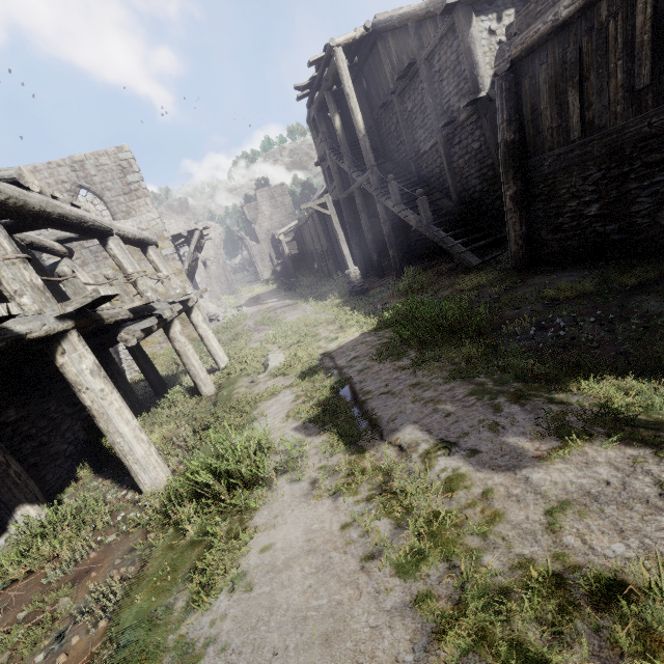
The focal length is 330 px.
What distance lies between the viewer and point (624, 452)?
231 cm

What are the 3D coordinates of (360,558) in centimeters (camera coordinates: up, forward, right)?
(-156, 229, 20)

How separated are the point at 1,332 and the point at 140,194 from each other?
1854 cm

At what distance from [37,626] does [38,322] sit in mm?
3047

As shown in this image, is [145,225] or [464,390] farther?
[145,225]

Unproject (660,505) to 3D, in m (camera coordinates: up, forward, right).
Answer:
(-0.99, 1.90, 1.88)

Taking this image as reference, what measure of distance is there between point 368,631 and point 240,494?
1.74 metres

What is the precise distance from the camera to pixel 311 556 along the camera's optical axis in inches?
95.8

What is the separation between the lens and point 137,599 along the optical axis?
304cm

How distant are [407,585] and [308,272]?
33716 mm

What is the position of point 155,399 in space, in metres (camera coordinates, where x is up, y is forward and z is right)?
(-2.14, 10.44, -5.56)

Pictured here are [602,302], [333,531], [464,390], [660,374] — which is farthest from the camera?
[602,302]

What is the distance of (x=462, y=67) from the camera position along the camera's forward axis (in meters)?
11.3

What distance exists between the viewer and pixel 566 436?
2639 millimetres

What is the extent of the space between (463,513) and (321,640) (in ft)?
3.84

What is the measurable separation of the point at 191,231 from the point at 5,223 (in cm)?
1404

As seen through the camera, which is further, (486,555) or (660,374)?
(660,374)

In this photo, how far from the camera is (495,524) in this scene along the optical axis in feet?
7.22

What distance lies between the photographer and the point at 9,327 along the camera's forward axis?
347 centimetres

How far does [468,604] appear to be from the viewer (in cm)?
180

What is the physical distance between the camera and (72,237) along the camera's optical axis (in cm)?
985

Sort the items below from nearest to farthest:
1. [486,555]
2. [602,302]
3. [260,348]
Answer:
[486,555] < [602,302] < [260,348]

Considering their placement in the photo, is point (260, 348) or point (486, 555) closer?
point (486, 555)
